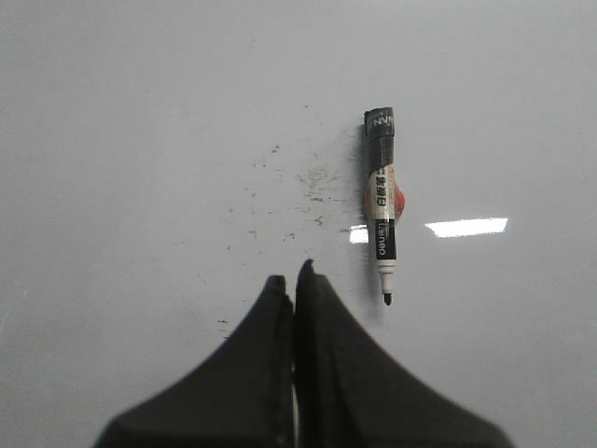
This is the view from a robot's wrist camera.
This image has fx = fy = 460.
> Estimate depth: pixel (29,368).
Close to 0.336 m.
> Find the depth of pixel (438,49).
I'd estimate 0.357 m.
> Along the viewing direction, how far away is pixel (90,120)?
0.360 m from the camera.
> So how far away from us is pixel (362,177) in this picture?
Pixel (362,177) sits about 0.346 m away.
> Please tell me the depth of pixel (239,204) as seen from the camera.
It's 0.346 m away.
